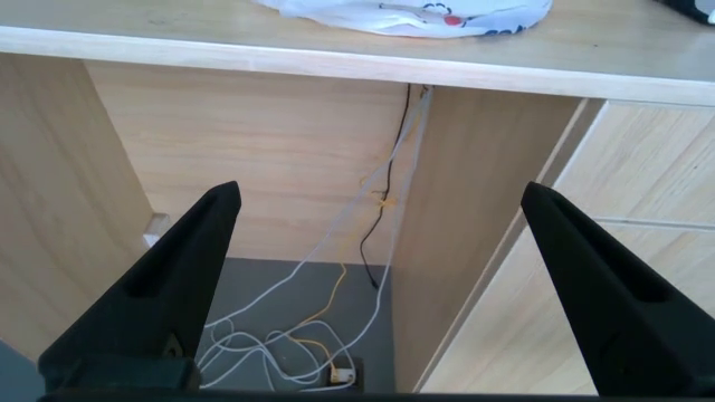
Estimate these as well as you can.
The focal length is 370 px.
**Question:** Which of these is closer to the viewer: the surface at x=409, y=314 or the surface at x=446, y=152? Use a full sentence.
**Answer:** Of the surface at x=409, y=314 and the surface at x=446, y=152, nearest the camera position is the surface at x=446, y=152.

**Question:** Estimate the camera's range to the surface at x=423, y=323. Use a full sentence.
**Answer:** From the lens, the surface at x=423, y=323 is about 0.779 m away.

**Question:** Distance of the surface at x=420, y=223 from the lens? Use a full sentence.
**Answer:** The camera is separated from the surface at x=420, y=223 by 0.850 m.

